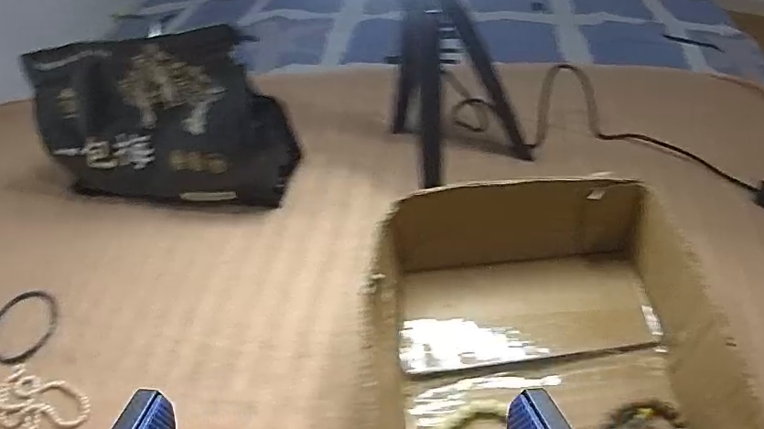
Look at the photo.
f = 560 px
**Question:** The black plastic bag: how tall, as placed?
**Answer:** Around 0.136 meters.

